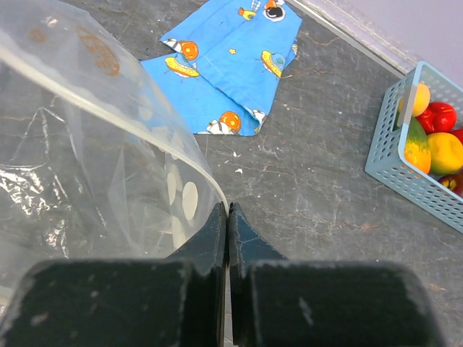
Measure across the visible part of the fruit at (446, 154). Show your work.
Actual size ≈ 7.2 cm
Opposite edges: (444, 132), (448, 173)
Size in the image = √((448 − 444)² + (173 − 132)²) = 41 px
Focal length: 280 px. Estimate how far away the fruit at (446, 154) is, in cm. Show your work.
Depth = focal length × actual size ÷ size in the image = 280 × 7.2 ÷ 41 = 49.2 cm
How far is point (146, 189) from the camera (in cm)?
35.9
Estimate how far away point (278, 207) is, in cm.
41.4
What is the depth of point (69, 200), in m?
0.329
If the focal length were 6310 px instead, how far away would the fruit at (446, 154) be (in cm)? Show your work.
Depth = focal length × actual size ÷ size in the image = 6310 × 7.2 ÷ 41 = 1108.1 cm
